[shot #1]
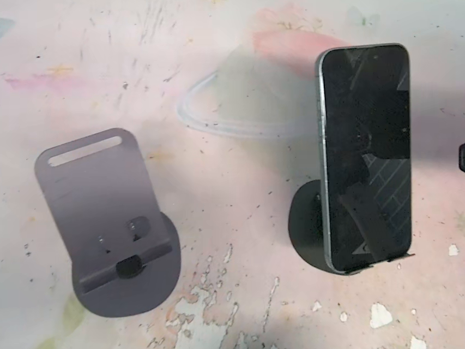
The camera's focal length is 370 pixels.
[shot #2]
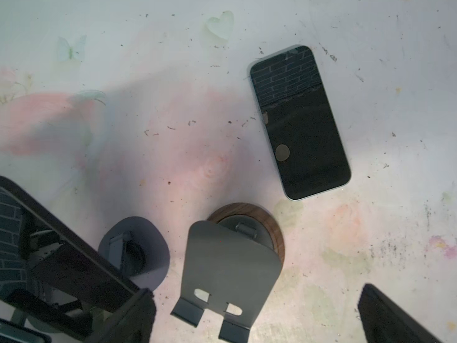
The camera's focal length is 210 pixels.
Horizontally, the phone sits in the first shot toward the right.
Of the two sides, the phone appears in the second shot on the right.
